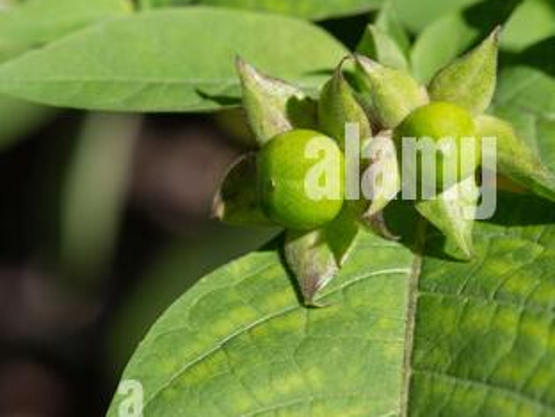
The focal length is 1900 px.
So how far away from us is the pointed green sepal located at (321,252) in this picture? No need to be exact.

0.23 meters.

Tell me the distance from the viewpoint to the large green leaf located at (429,346). No need to be exact.

0.22 meters.

Find the depth of the green unripe berry located at (301,179). No need to be exact.

0.22 meters.

The spot at pixel (187,81) — depth? No need to be exact.

0.24 meters.

